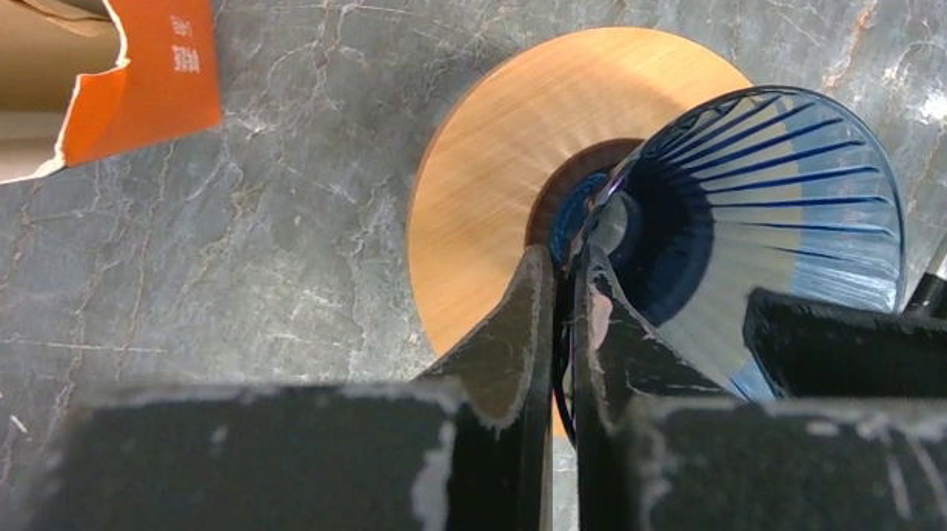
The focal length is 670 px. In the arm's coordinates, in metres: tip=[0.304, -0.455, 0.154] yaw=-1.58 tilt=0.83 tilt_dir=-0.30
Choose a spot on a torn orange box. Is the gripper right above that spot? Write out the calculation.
Torn orange box: pixel (22, 116)
Spot straight below the gripper: (530, 233)
Error right in the picture: about -0.111 m
Error up in the picture: about 0.033 m
Picture right, in the arm's axes = (cos(yaw), sin(yaw)) = (cos(-1.58), sin(-1.58)) = (-0.009, -1.000)
Picture up, in the arm's axes = (-sin(yaw), cos(yaw)) = (1.000, -0.009)
Move = error right * picture right + error up * picture up = -0.111 * (-0.009, -1.000) + 0.033 * (1.000, -0.009) = (0.034, 0.111) m
New position = tip + move = (0.304, -0.455) + (0.034, 0.111) = (0.338, -0.344) m
Length of the move = sqrt(0.034^2 + 0.111^2) = 0.116 m
Lined up (within 0.02 m)? 0.116 >= 0.02, so no
